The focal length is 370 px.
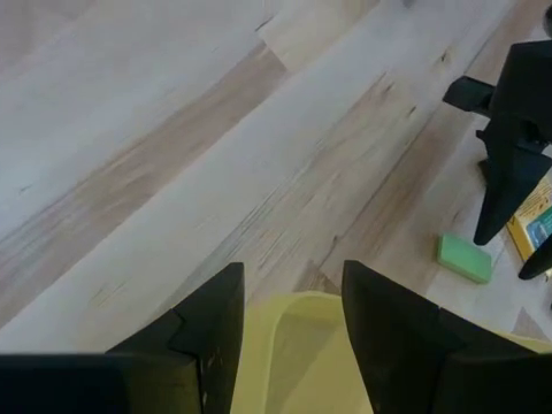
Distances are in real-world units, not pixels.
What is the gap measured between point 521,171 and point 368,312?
0.716ft

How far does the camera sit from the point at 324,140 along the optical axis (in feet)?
0.839

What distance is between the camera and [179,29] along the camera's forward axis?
0.734ft

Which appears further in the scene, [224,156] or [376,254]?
[376,254]

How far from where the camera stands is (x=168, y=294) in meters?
0.189

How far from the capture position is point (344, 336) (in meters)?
0.230

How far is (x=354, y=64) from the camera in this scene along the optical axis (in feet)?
0.932

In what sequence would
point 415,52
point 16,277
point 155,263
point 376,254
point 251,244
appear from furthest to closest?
point 415,52 > point 376,254 > point 251,244 > point 155,263 > point 16,277

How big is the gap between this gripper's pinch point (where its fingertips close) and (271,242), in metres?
0.112

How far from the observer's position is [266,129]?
23.7cm

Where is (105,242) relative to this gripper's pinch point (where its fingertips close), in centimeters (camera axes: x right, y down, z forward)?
(-9.1, -0.3, 7.1)

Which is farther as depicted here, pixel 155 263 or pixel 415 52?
pixel 415 52

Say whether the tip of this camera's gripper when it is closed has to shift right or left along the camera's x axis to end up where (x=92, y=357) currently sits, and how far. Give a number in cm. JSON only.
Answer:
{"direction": "left", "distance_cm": 2.4}

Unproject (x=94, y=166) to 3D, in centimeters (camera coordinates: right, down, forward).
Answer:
(-9.2, -2.1, 18.6)

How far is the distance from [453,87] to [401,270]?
135mm

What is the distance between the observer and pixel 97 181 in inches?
7.27

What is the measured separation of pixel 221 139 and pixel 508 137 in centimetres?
17.8

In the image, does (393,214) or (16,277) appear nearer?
(16,277)

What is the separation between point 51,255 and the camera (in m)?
0.169

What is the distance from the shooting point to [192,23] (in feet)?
0.749

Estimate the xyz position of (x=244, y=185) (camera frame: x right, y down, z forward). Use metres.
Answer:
(-0.019, -0.013, 0.221)

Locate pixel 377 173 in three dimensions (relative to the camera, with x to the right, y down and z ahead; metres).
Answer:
(0.073, -0.024, 0.271)

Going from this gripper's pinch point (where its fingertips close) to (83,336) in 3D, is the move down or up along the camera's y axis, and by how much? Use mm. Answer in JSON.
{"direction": "down", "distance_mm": 40}

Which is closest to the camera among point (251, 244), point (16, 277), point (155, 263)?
point (16, 277)

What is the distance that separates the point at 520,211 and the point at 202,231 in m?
0.275

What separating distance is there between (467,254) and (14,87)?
30.5 cm

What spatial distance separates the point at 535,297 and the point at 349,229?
0.199 meters
